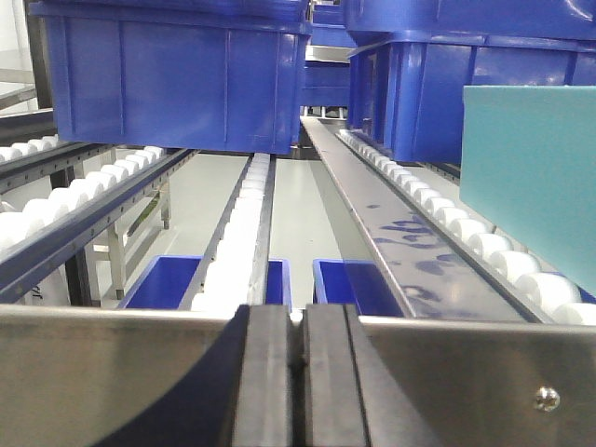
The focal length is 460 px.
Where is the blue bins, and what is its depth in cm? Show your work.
Location: (176, 84)
Endpoints: (50, 77), (303, 77)
Apparent size = 303 - 50 = 253 px
Actual size ≈ 31.8 cm
Depth = focal length * actual size / apparent size = 460 * 31.8 / 253 = 57.8 cm
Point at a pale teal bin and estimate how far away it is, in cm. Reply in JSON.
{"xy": [532, 177], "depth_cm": 30.8}
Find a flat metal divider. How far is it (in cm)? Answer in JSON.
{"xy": [391, 242], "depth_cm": 29.6}
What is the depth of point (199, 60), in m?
0.60
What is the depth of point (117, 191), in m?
0.48
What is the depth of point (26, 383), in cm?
14.9
